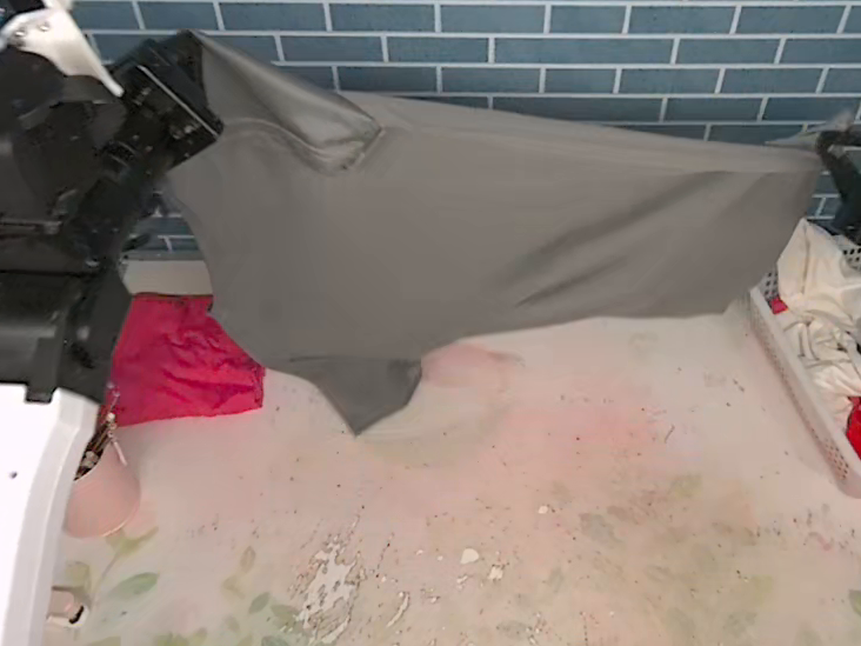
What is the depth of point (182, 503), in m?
0.986
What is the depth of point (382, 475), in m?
1.023
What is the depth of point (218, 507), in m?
0.984
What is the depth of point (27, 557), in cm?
41.6
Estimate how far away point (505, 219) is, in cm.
77.0
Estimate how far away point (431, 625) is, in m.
0.903
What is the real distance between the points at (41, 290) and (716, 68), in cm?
83.0
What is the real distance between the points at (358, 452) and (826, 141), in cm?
63.3
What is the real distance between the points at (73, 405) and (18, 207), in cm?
10.2
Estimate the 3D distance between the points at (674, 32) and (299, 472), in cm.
67.2
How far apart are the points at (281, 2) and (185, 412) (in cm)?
49.1
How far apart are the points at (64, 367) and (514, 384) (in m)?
0.712
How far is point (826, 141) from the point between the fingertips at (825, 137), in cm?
0.8
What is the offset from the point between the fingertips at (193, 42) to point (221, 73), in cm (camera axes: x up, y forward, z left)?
-1.6, 1.8, -1.4
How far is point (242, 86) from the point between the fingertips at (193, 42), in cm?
4.3
